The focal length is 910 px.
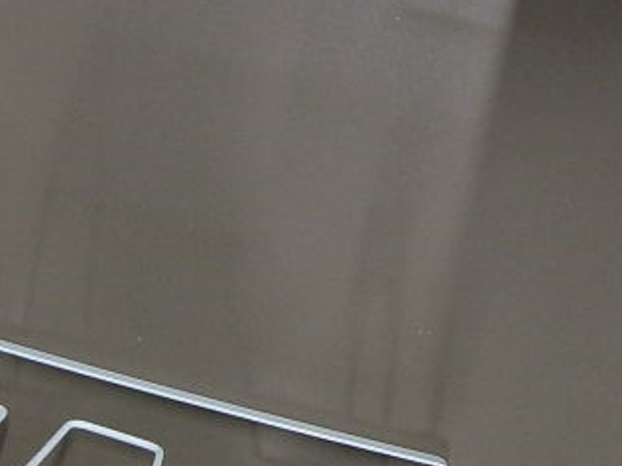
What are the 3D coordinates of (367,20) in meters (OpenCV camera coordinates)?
(0.026, -0.099, 0.420)

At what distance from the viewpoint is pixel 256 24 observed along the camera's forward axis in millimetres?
420

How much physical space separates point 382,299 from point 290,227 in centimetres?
5.4

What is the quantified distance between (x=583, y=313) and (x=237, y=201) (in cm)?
16.8

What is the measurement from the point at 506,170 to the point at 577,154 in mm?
33

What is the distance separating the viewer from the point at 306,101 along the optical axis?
0.42 m

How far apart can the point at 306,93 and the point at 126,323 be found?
0.443ft

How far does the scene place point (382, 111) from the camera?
0.42 meters

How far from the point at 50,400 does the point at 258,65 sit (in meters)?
0.18

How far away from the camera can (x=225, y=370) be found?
421 millimetres

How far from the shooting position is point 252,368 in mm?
421

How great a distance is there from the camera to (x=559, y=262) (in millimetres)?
421

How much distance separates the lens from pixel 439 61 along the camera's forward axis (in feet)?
1.38

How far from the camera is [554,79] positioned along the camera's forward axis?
1.380 feet

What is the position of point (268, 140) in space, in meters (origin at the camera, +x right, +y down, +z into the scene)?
(-0.020, -0.043, 0.421)

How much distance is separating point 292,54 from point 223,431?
0.581 feet

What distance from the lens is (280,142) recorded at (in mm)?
421

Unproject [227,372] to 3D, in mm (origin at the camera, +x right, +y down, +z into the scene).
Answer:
(-39, 64, 421)
